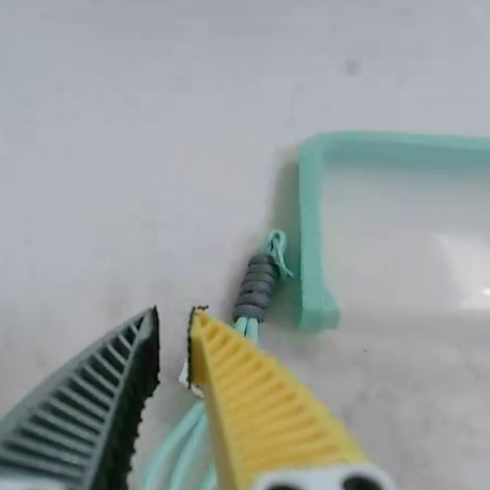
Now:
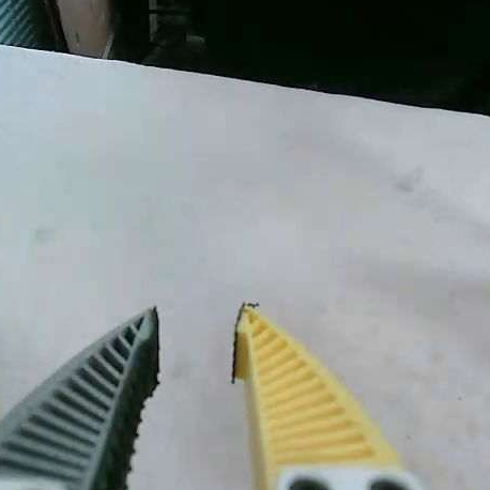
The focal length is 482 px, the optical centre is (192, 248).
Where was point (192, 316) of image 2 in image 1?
[125, 258]
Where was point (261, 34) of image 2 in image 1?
out of view
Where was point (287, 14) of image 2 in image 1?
out of view
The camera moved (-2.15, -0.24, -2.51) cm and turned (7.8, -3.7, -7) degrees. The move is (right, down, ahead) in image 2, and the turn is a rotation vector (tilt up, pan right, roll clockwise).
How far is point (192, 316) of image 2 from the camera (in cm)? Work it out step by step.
Match in image 1: (125, 258)
Lens distortion: small
With the camera's turn undone = (125, 258) rotated by (-7.8, 3.7, 7) degrees = (151, 317)
Parallax in x = 151 - 192 = -41 px
Pixels from centre = 151 - 192 = -41 px
Depth = (focal length * move right - pixels from centre * move ahead) / parallax = (482 * (-2.15) - (-41) * (-2.51)) / (-41) = (-1036.3 - 102.91) / (-41) = -1139.21 / (-41) = 27.8 cm
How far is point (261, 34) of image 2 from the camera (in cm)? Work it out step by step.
Match in image 1: out of view, so can't triangulate
Depth ~ 62.6 cm
